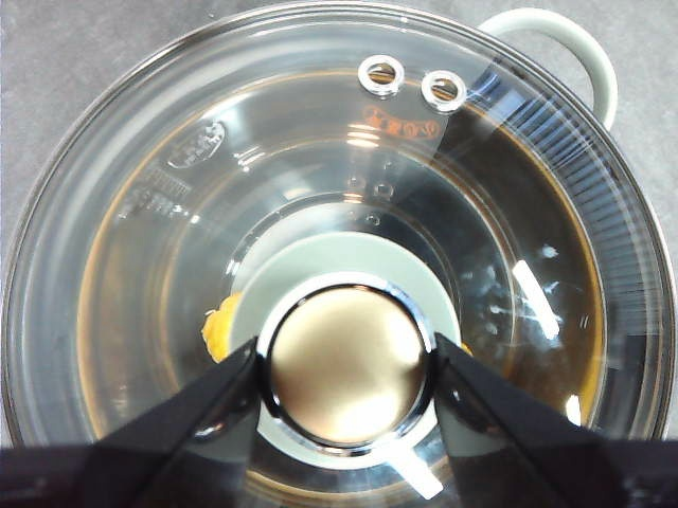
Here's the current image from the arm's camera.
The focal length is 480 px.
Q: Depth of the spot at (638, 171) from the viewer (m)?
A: About 0.322 meters from the camera.
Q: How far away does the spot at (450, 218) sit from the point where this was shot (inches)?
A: It's roughly 8.7 inches from the lens.
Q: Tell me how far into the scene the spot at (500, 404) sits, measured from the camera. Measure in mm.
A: It's 91 millimeters away.
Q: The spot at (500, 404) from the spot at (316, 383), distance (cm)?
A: I'd say 4.1 centimeters.
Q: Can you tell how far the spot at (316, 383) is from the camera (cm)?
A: It's about 11.1 centimeters away.
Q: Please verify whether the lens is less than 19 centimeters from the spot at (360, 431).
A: yes
